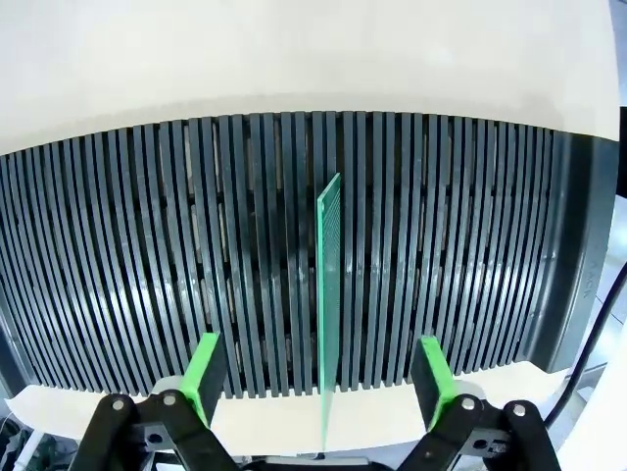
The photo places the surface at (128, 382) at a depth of 0.209 m.
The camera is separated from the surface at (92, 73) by 0.166 m.
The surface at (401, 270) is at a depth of 0.202 m.
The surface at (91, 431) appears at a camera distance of 0.073 m.
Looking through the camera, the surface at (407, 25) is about 0.177 m away.
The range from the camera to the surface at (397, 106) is 0.193 m.
